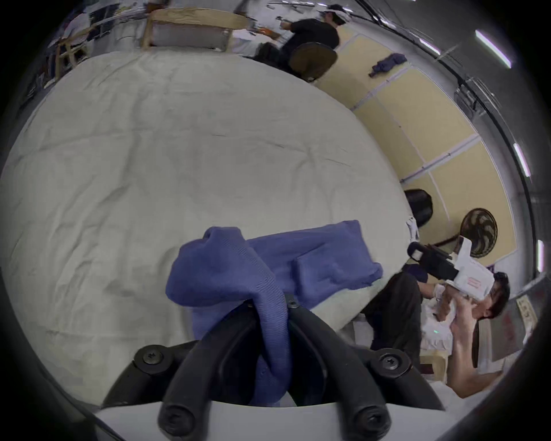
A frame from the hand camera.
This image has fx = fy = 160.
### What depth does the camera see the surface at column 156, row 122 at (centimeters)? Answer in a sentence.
The range from the camera to the surface at column 156, row 122 is 22.7 cm.

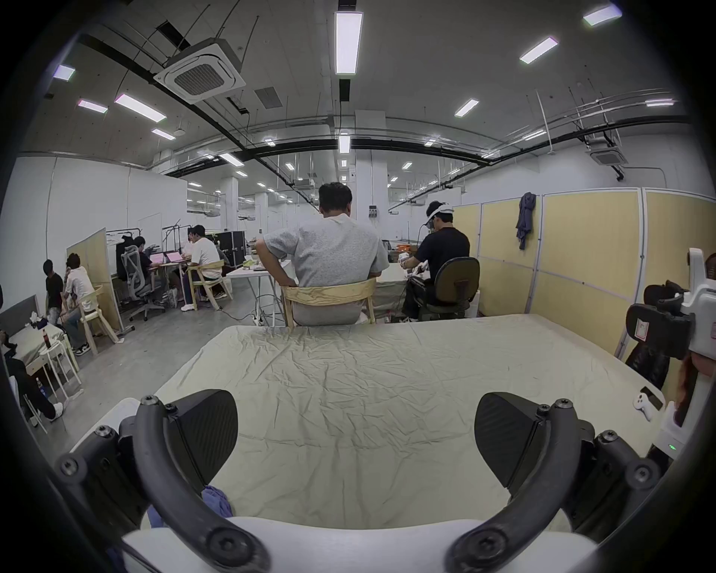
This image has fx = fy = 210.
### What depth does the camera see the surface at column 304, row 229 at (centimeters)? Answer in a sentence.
The range from the camera to the surface at column 304, row 229 is 99.9 cm.

